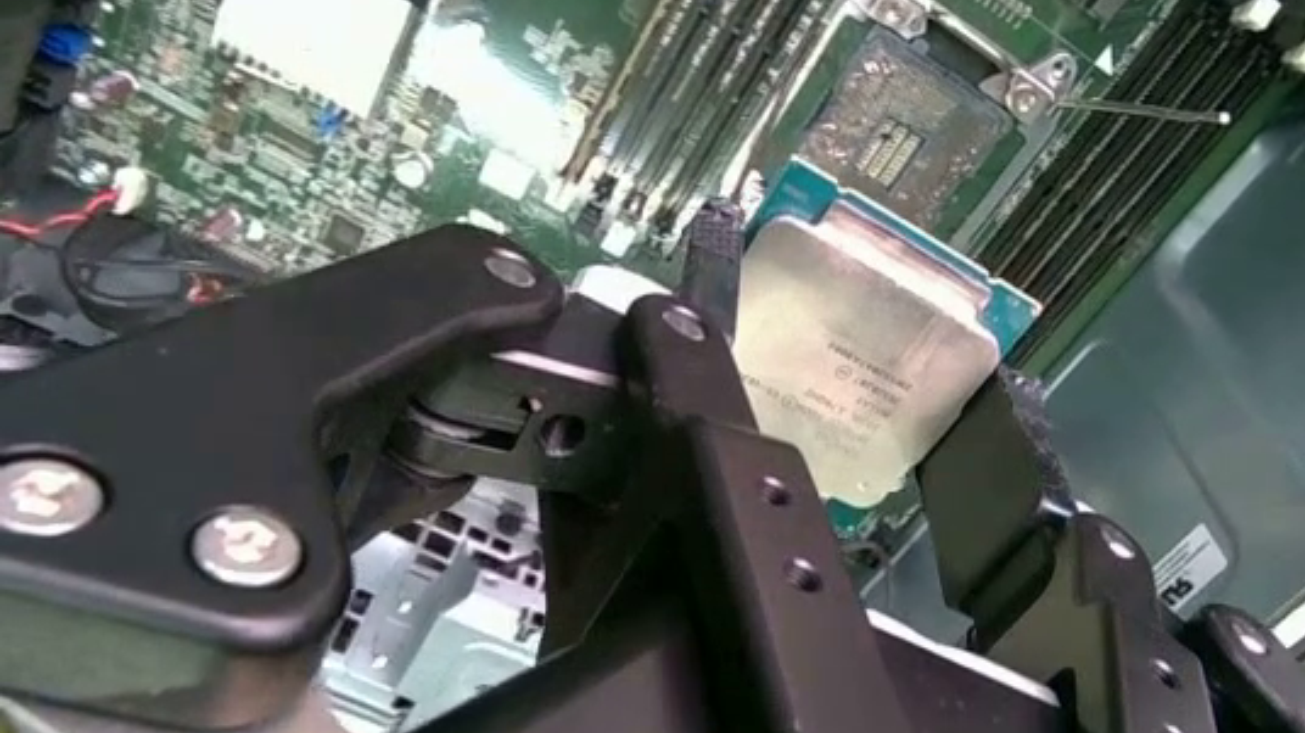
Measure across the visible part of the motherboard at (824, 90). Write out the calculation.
Actual size: about 35.7 cm
Edge pixels: (69, 90), (1291, 90)
Size in the image = 1291 - 69 = 1222 px
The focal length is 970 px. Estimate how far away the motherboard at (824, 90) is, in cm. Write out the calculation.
Depth = focal length * actual size / size in the image = 970 * 35.7 / 1222 = 28.3 cm
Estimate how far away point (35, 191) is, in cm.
29.1
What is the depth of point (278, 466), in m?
0.068
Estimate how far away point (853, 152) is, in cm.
29.0
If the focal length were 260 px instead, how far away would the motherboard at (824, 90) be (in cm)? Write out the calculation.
Depth = focal length * actual size / size in the image = 260 * 35.7 / 1222 = 7.6 cm
